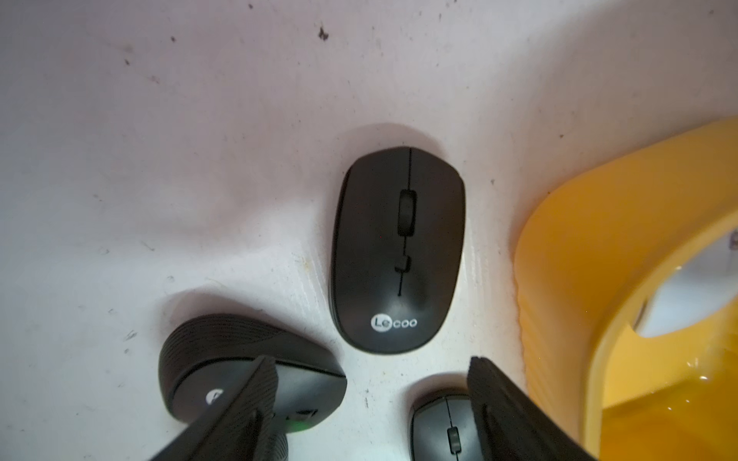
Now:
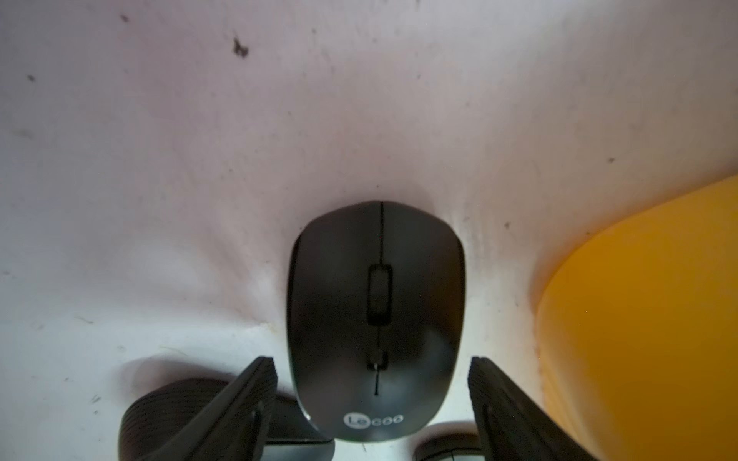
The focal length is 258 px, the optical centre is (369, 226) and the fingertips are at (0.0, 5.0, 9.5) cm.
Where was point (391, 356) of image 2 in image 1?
[413, 261]
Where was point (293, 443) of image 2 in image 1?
[313, 370]
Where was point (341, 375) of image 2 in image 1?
[373, 280]
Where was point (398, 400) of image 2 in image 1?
[414, 304]
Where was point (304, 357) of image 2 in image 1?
[344, 266]
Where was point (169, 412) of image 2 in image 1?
[209, 332]
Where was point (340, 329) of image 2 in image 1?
[375, 240]
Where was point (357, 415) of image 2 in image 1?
[382, 316]
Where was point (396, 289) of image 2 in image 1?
[418, 210]
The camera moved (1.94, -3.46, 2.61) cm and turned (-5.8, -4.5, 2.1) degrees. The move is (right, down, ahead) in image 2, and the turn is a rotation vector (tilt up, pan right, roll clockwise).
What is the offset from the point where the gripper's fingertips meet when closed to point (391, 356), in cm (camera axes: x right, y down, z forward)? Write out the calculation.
Same point in image 1: (413, 261)
Lens distortion: small
Without the rotation = (413, 261) rotated by (5.8, 4.5, -2.1) degrees = (435, 233)
Shift in y = 233 - 356 = -123 px
Pixels from centre = 233 - 226 = 7 px
Depth = (focal length * move down - pixels from centre * move ahead) / shift = (258 * (-3.46) - 7 * 2.61) / (-123) = (-892.68 - 18.27) / (-123) = -910.95 / (-123) = 7.4 cm
Right of the camera ~ 0.6 cm
Down from the camera ~ 3.5 cm
Offset = (right, down, depth) - fingertips = (0.6, 3.5, 7.4) - (0.0, 5.0, 9.5) = (0.6, -1.5, -2.1) cm
Is that point where the fingertips would close? no
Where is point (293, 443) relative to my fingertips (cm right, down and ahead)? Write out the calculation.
Same point in image 1: (313, 370)
Lens distortion: small
Without the rotation = (313, 370) rotated by (5.8, 4.5, -2.1) degrees = (341, 337)
Shift in y = 337 - 443 = -106 px
Pixels from centre = 337 - 226 = 111 px
Depth = (focal length * move down - pixels from centre * move ahead) / shift = (258 * (-3.46) - 111 * 2.61) / (-106) = (-892.68 - 289.71) / (-106) = -1182.39 / (-106) = 11.2 cm
Right of the camera ~ -3.3 cm
Down from the camera ~ 8.9 cm
Offset = (right, down, depth) - fingertips = (-3.3, 8.9, 11.2) - (0.0, 5.0, 9.5) = (-3.3, 3.9, 1.7) cm
Is that point where the fingertips would close? no
